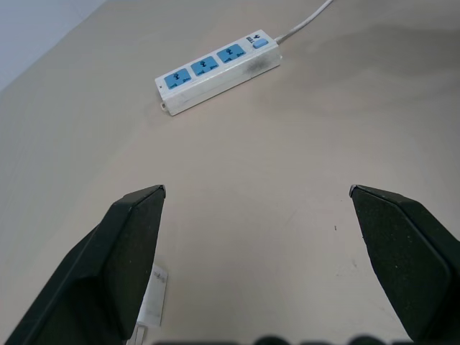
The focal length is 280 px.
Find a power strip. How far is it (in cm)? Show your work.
Pixel: (251, 55)
Opposite edges: (161, 98), (276, 44)
Span in the image = √((276 - 161)² + (98 - 44)²) = 127 px
Real span ≈ 17.0 cm
Depth = focal length · real span / span in the image = 280 · 17.0 / 127 = 37.5 cm
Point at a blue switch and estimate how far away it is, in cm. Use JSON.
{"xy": [261, 42], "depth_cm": 37.9}
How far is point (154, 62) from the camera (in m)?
0.475
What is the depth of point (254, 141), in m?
0.326
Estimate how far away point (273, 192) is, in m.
0.282
